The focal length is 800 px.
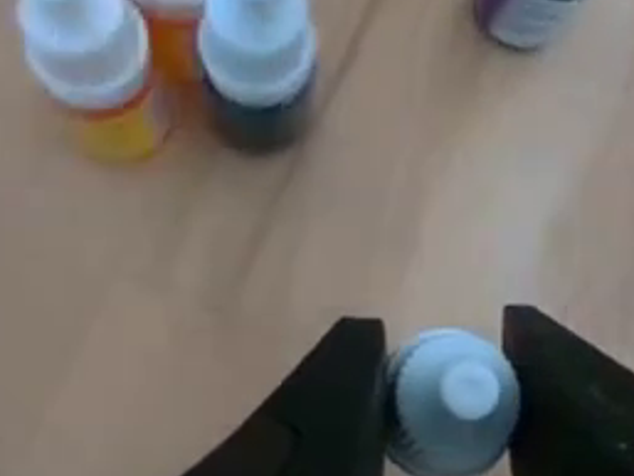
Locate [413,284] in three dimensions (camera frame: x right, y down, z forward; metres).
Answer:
(0.018, 0.008, 0.146)

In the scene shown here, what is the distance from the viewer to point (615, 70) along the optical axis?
0.517 ft

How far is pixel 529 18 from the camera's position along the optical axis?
0.474 feet

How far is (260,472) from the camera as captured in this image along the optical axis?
0.06m

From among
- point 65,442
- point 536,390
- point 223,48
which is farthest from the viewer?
point 65,442

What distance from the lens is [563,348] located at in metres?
0.09

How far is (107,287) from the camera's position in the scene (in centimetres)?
14.3

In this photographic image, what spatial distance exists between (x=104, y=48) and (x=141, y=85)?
0.01m

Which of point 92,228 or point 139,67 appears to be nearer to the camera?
point 139,67

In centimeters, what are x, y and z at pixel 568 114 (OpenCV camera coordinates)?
(5.0, -2.4, 15.5)

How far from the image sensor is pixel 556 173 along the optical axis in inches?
5.99

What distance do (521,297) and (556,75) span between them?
4.6 cm

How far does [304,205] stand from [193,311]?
2.7 centimetres

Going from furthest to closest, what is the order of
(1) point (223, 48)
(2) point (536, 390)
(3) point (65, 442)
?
(3) point (65, 442) → (1) point (223, 48) → (2) point (536, 390)

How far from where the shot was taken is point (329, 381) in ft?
0.27

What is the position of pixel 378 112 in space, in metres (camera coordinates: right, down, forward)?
(0.012, -0.024, 0.153)

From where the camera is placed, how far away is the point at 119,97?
124mm

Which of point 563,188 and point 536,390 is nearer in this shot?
point 536,390

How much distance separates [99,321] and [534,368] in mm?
83

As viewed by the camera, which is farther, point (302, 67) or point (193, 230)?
point (193, 230)

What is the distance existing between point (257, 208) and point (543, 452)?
0.256 feet

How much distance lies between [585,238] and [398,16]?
57mm

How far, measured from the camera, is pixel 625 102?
15.6cm
